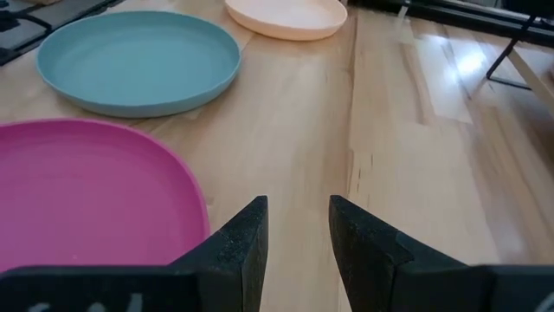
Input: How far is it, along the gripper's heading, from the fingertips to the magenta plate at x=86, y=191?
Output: 0.063 m
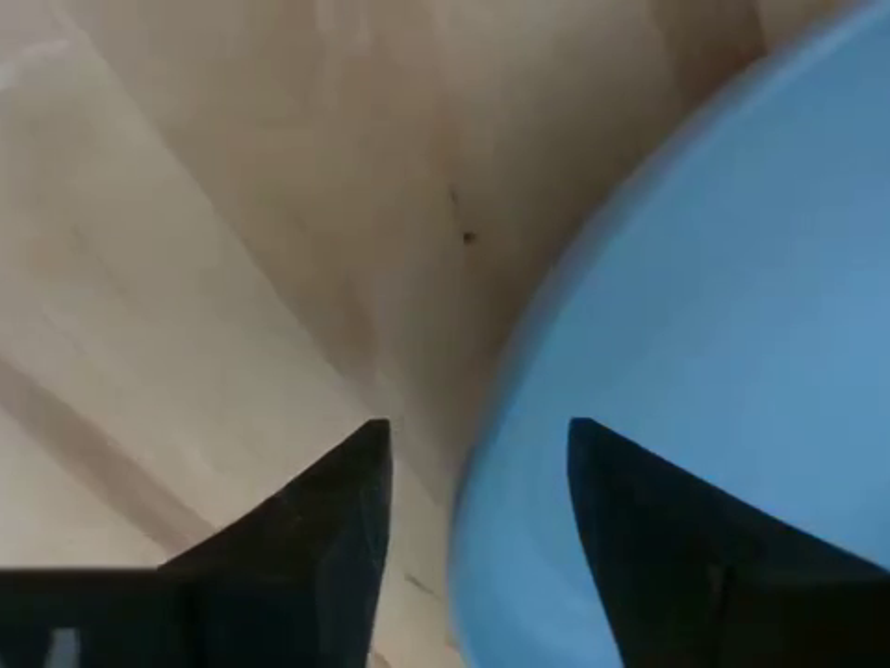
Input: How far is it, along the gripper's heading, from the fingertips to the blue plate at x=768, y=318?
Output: 0.018 m
